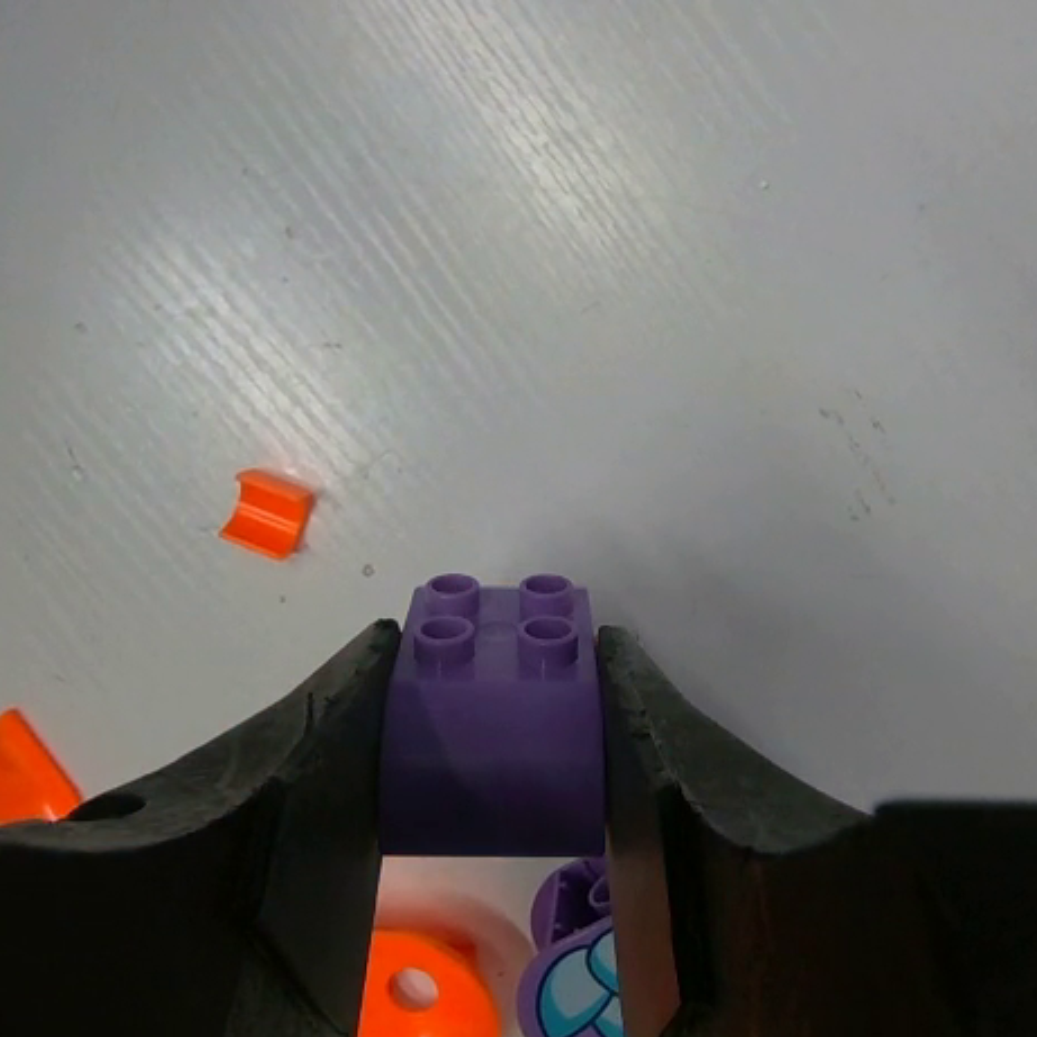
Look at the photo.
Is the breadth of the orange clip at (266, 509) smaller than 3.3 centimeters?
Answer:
yep
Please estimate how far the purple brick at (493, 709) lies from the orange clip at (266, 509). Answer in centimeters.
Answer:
9.8 centimeters
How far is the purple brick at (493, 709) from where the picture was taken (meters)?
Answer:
0.129 meters
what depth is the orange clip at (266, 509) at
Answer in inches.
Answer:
8.0 inches
